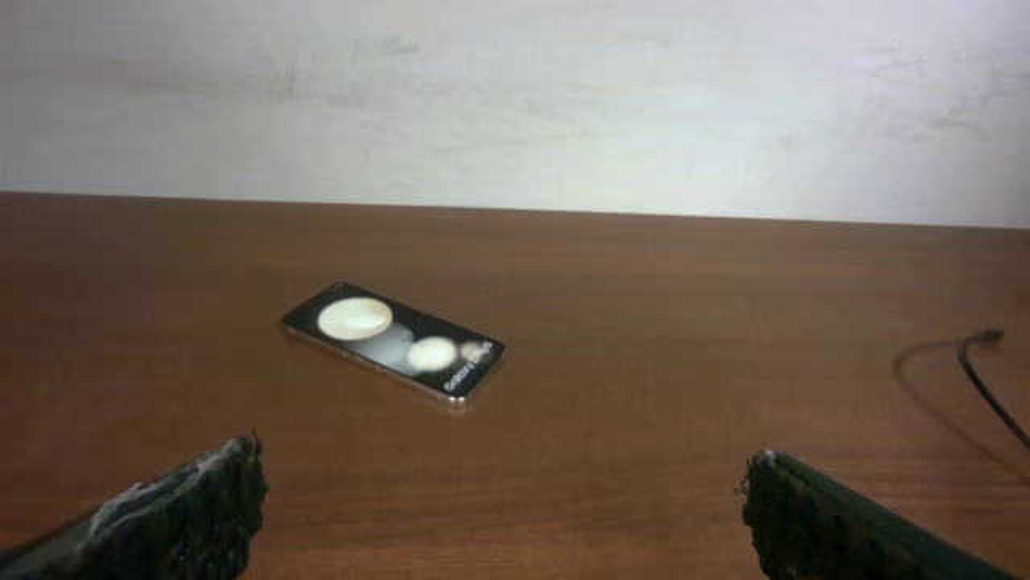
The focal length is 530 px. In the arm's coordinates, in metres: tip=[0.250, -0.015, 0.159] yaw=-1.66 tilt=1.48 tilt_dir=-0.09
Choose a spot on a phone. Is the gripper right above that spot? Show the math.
Phone: pixel (395, 339)
Where the gripper would land: below the picture
Gap right in the picture ≈ -0.082 m
Gap up in the picture ≈ 0.257 m
Picture right, in the arm's axes = (cos(yaw), sin(yaw)) = (cos(-1.66), sin(-1.66)) = (-0.089, -0.996)
Picture up, in the arm's axes = (-sin(yaw), cos(yaw)) = (0.996, -0.089)
Move = gap right × picture right + gap up × picture up = -0.082 × (-0.089, -0.996) + 0.257 × (0.996, -0.089) = (0.263, 0.059) m
Goal = tip + move = (0.250, -0.015) + (0.263, 0.059) = (0.513, 0.044) m
Distance to move = √(0.263² + 0.059²) = 0.270 m
Lined up (within 0.02 m)? 0.270 ≥ 0.02, so no
